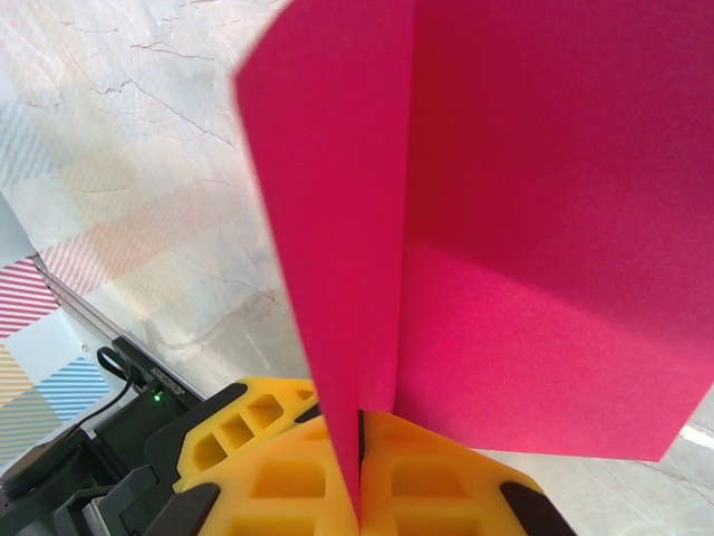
Point 111,281 has a depth from the camera of 346 mm.
The straight-line distance between point 206,238 and point 624,408 is 168 mm.
Relative to the camera, point 635,111 sits at a depth of 71 mm.
Point 446,178 has a depth from the camera of 94 mm.
The camera is separated from point 127,222 by 253 mm.
From the lens, point 624,408 is about 101 mm away.
